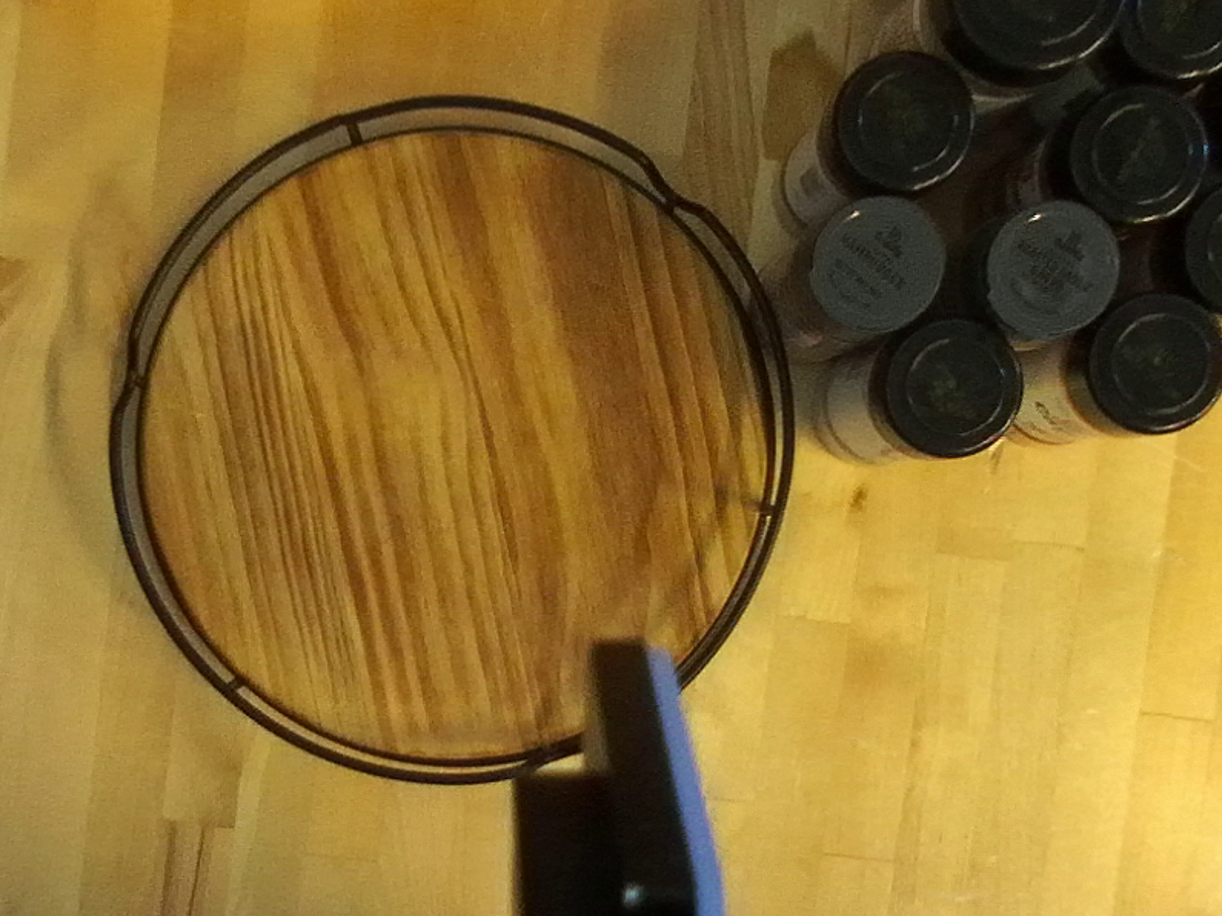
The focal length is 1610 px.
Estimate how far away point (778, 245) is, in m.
0.606
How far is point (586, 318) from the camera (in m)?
0.583
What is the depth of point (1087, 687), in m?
0.612
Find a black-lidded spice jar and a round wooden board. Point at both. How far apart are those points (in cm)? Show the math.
Black-lidded spice jar: at (926, 389), depth ≈ 49.9 cm
Round wooden board: at (454, 458), depth ≈ 58.6 cm
Offset in the image plane ≈ 14.7 cm
Depth offset = 58.6 - 49.9 = 8.7 cm
Straight-line distance = √(offset in the image plane² + depth offset²) = √(14.7² + 8.7²) = 17.1 cm
